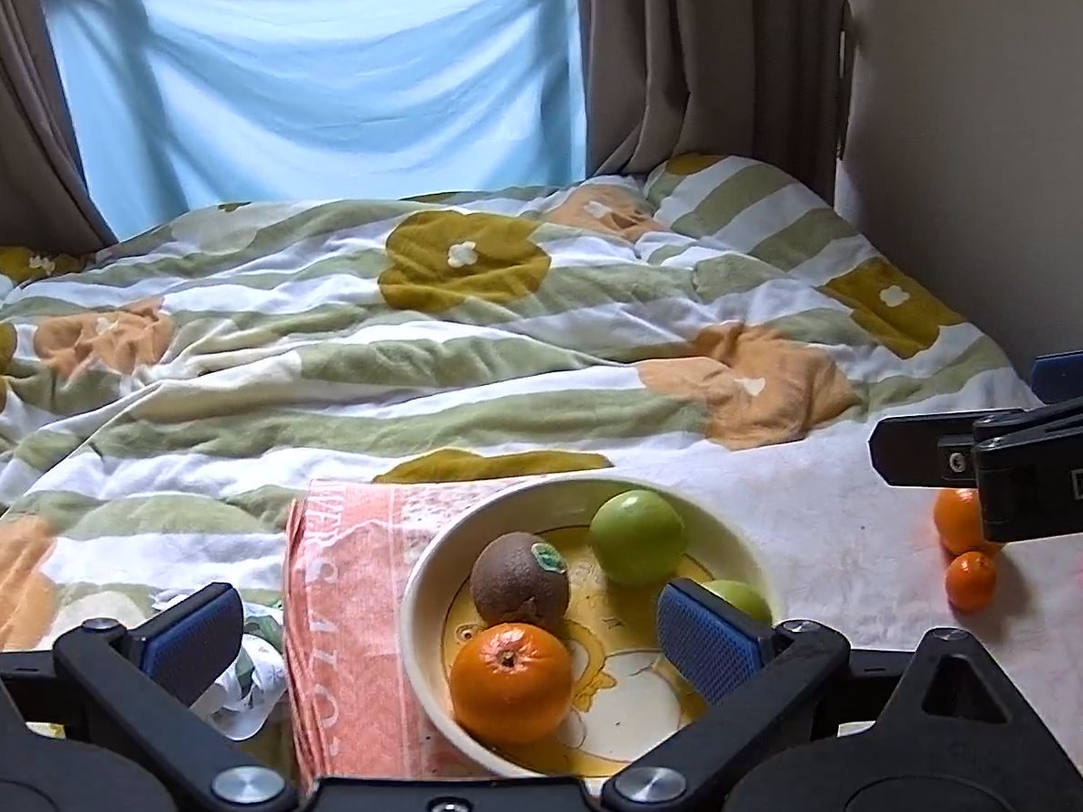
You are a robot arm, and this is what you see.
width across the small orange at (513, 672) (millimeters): 54
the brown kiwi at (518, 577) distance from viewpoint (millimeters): 330
